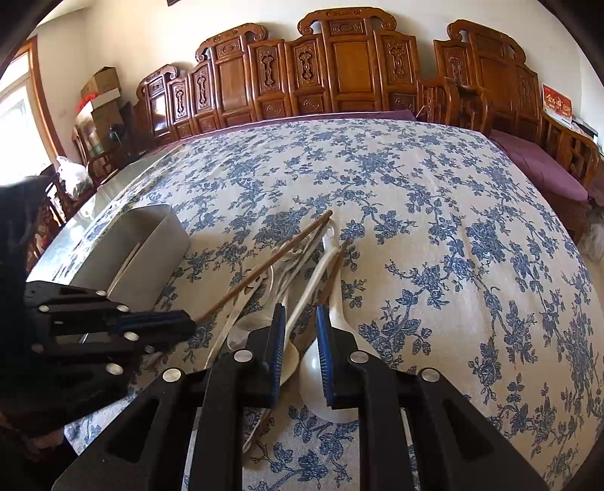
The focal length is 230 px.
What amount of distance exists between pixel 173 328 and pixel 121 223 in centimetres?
23.5

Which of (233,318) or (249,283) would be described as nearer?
(233,318)

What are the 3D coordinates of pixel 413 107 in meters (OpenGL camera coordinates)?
(0.575, 0.752, -0.906)

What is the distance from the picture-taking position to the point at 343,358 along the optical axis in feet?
0.267

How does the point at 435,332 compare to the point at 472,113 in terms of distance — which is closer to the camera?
the point at 435,332

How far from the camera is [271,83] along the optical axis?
1.040 metres

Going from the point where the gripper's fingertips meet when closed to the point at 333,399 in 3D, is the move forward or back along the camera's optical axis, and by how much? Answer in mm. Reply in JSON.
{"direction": "back", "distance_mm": 63}

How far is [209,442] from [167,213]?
266 millimetres

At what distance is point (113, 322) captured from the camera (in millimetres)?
105

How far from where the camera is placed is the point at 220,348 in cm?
16.6

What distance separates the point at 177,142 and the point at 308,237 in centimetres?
158.4

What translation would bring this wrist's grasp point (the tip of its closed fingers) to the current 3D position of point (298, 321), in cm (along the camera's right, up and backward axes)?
(-0.3, -1.4, -4.3)

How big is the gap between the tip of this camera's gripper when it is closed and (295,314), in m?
0.042

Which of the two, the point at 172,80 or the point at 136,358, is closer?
the point at 136,358

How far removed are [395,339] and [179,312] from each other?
0.153 metres

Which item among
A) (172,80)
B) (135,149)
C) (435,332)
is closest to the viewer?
(435,332)

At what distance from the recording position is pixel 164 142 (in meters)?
1.437

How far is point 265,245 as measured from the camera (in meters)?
0.238

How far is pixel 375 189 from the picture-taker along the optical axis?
0.921 ft

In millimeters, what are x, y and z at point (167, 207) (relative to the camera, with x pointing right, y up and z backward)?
(-158, 56, -241)

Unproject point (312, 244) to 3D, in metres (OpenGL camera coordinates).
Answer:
(0.011, 0.009, -0.209)

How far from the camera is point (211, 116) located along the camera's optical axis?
123.9 cm

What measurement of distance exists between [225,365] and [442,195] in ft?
0.982

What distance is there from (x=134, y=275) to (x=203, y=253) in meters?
0.087

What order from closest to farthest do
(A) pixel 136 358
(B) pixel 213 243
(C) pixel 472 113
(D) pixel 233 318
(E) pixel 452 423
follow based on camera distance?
(E) pixel 452 423 → (A) pixel 136 358 → (D) pixel 233 318 → (B) pixel 213 243 → (C) pixel 472 113

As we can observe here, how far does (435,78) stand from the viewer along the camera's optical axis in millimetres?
515

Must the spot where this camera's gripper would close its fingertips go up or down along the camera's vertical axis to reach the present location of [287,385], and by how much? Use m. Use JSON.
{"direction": "down", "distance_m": 0.051}
